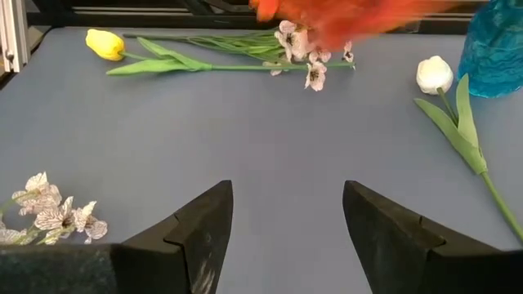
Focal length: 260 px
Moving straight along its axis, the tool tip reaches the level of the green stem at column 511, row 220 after 78 millimetres.
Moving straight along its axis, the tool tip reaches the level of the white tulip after 188 millimetres.
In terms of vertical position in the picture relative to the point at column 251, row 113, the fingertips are further down.
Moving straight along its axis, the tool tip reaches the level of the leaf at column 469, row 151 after 124 millimetres.
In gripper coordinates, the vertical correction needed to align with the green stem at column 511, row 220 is 70 millimetres down.
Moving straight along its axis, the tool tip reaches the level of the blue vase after 163 millimetres.
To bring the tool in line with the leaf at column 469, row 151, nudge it right.
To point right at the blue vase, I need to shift 203 millimetres to the right and 45 millimetres up.
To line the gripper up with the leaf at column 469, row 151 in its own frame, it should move 174 millimetres to the right and 30 millimetres down.
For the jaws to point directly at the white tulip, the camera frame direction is up.
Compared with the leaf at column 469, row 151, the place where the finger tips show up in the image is lower.
